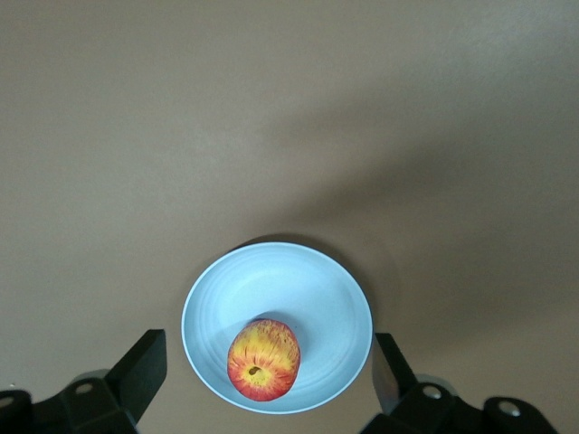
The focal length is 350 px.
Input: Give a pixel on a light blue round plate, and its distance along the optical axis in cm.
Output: (270, 281), 37.4 cm
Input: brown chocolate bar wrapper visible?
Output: No.
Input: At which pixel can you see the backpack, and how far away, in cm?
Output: I can't find the backpack in this picture.
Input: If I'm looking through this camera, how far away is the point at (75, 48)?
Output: 32.9 cm.
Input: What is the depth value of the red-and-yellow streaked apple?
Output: 32.6 cm.
